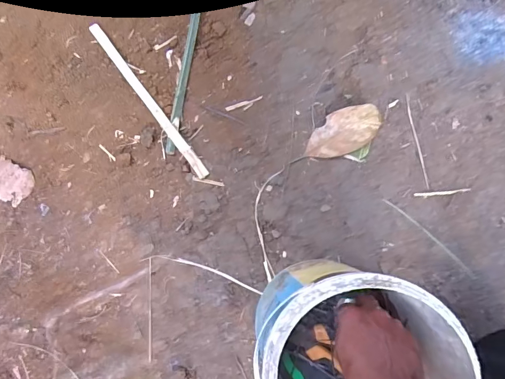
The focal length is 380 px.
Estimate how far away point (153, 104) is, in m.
0.56
